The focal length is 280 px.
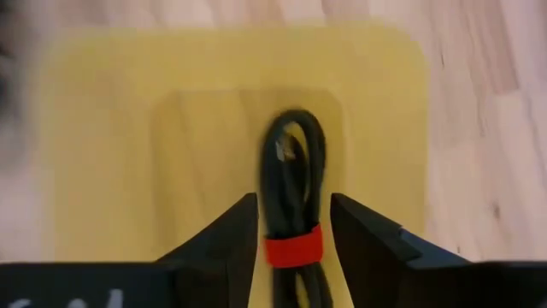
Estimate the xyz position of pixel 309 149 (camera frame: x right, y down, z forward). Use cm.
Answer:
(2.1, -0.3, 14.9)

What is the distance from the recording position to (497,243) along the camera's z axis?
0.165 metres

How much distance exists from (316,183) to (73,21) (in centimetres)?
16.6

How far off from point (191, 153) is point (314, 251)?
0.088 m

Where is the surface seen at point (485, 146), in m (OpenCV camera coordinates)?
(0.125, -0.005, 0.161)

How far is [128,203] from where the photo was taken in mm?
165

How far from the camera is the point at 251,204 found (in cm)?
9.2

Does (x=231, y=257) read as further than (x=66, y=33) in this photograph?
No

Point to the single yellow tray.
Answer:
(102,154)

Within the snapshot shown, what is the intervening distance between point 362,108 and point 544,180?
0.115 m

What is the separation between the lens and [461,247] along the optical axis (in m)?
0.165

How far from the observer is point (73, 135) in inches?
6.43

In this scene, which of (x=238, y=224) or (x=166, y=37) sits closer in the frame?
(x=238, y=224)

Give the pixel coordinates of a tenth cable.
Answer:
(291, 197)

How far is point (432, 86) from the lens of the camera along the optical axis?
159 mm

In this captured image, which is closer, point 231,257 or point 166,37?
point 231,257

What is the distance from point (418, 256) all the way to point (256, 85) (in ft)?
0.405

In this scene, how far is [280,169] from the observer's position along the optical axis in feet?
0.468

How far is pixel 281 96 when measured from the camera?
6.29 inches
